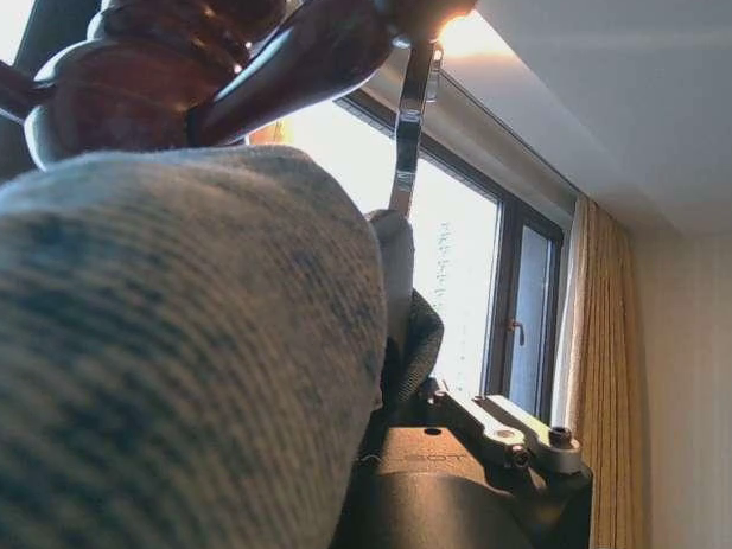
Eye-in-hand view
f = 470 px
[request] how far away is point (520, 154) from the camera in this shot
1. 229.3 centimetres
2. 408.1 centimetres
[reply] 1. 229.3 centimetres
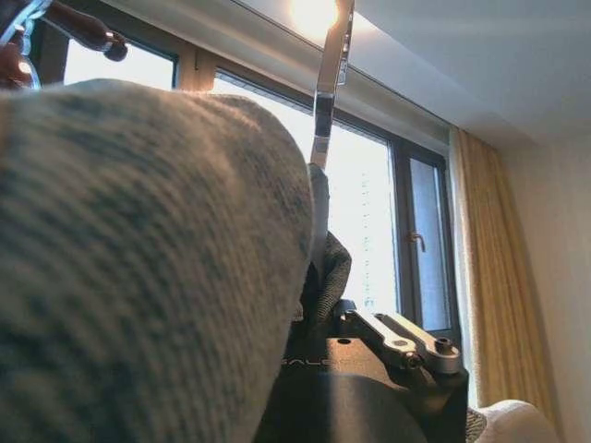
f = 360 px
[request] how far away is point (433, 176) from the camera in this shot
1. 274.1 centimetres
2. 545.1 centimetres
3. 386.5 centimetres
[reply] 1. 274.1 centimetres
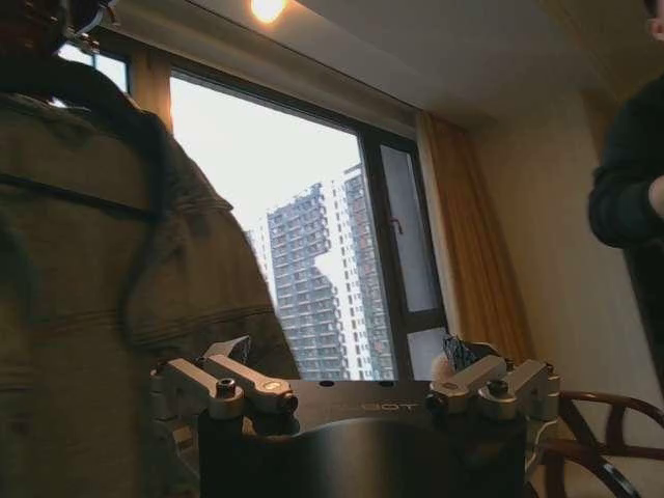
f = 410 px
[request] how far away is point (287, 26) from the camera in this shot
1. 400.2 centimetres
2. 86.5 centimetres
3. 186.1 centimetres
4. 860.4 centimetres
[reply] 3. 186.1 centimetres
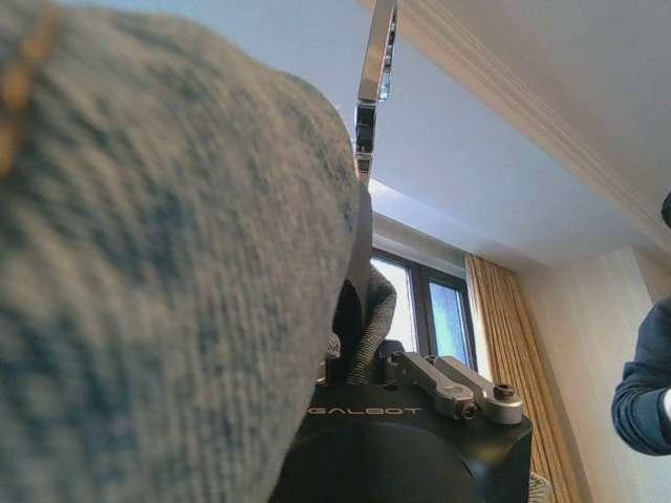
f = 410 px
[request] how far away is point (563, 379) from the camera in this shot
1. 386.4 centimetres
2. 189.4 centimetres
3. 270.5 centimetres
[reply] 3. 270.5 centimetres
